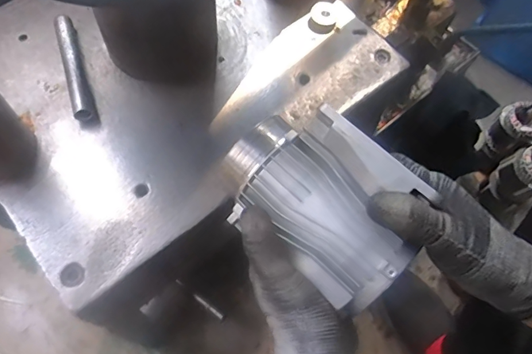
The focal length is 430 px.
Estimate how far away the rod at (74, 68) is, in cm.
48.1
